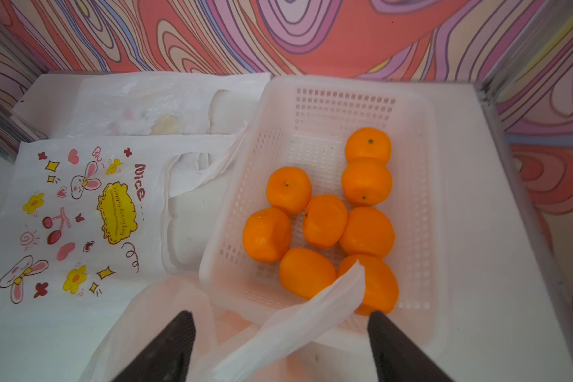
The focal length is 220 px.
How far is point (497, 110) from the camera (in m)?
0.487
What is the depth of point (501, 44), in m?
0.452
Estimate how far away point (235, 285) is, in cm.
29.1
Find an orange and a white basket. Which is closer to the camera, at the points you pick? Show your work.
Orange: pixel (267, 228), depth: about 30.4 cm
White basket: pixel (311, 111), depth: about 41.7 cm
Depths: 30.4 < 41.7
Closer to the camera: orange
